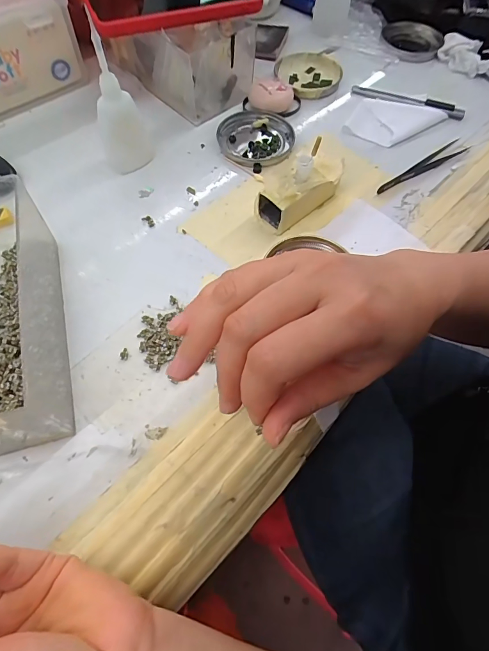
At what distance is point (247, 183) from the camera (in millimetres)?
367

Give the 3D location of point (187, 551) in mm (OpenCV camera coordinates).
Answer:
(-34, 135, 224)

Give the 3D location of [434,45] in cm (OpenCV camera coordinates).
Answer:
(25.1, -37.0, 49.5)

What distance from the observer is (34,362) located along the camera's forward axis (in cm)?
25.8

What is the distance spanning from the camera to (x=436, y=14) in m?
0.48

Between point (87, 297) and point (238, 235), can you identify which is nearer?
point (87, 297)

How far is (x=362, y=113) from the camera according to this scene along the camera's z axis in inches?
16.31

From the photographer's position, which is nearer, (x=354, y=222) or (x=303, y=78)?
(x=354, y=222)

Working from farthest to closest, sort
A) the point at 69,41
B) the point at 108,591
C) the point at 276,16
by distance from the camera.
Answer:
the point at 276,16, the point at 69,41, the point at 108,591

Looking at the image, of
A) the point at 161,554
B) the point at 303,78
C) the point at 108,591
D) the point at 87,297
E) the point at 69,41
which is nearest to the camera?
the point at 108,591

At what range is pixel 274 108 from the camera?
40.2cm

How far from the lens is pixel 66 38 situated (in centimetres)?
39.1

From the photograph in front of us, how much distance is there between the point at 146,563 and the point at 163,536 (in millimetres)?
16

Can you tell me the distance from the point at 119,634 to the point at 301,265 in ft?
0.59

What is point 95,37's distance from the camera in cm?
28.0

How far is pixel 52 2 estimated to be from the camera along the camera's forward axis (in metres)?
0.37

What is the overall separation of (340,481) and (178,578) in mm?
171

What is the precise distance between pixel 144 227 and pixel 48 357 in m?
0.14

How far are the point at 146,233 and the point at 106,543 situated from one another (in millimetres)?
240

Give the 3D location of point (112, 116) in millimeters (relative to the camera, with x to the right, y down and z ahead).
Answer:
(-115, -183, 327)

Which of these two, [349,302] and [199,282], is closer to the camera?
[349,302]

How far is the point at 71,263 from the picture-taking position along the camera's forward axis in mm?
319

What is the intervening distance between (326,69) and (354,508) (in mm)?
485
